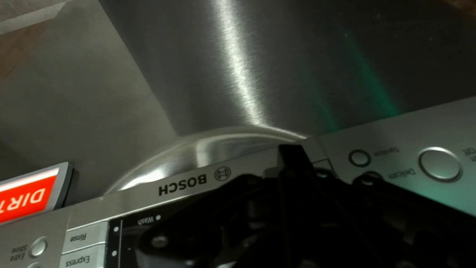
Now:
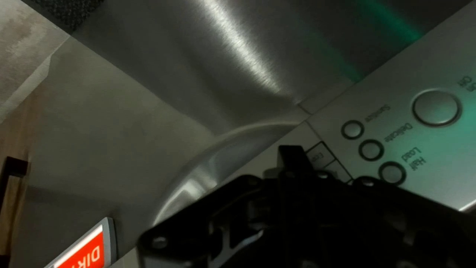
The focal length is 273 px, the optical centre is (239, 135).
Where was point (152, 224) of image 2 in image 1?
[116, 185]
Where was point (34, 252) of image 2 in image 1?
out of view
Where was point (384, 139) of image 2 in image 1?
[387, 176]
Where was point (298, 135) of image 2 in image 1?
[305, 147]
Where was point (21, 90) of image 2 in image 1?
[16, 21]
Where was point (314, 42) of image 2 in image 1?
[338, 79]
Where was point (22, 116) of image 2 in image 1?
[6, 44]
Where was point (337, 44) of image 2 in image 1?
[359, 88]
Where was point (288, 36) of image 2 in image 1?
[315, 66]
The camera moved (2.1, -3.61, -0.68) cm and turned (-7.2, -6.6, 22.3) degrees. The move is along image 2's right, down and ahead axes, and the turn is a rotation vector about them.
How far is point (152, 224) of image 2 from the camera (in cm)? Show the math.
Match in image 1: (116, 185)
Lens distortion: small
Corrected for the turn = (116, 185) rotated by (7.2, 6.6, -22.3) degrees = (173, 184)
Parallax in y = 184 − 224 = -40 px
Pixels from centre = 184 − 135 = 49 px
Depth = (focal length × move down − pixels from centre × move ahead) / parallax = (273 × (-3.61) − 49 × (-0.68)) / (-40) = (-985.53 − (-33.32)) / (-40) = -952.21 / (-40) = 23.8 cm
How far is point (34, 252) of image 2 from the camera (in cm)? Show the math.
Match in image 1: out of view, so can't triangulate
Depth ≈ 32.2 cm
